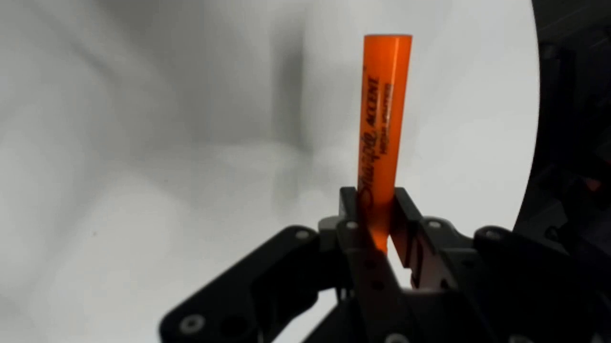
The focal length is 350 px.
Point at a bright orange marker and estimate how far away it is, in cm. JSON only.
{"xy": [387, 49], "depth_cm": 12.7}
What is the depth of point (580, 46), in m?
1.151
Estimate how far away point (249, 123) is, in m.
0.209
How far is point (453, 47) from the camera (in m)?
0.224
